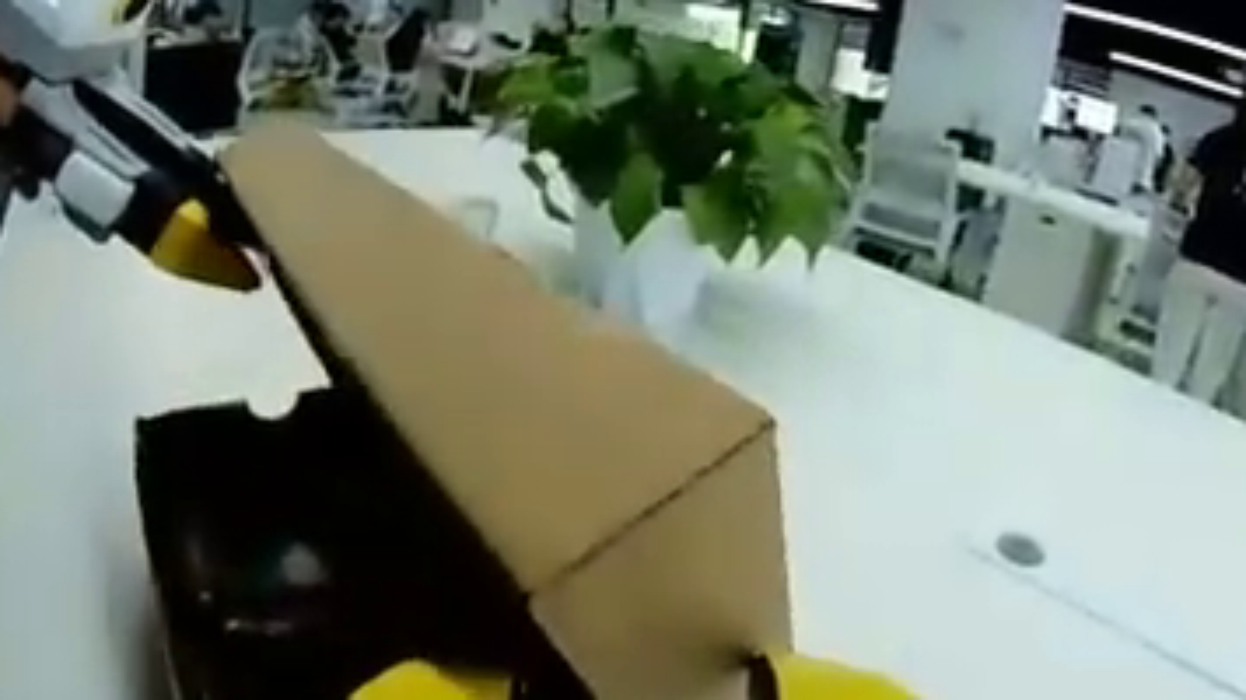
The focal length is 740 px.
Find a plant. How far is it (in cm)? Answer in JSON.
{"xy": [656, 124], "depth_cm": 63.7}
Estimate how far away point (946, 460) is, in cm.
57.6
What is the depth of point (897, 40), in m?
5.254
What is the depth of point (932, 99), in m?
5.144
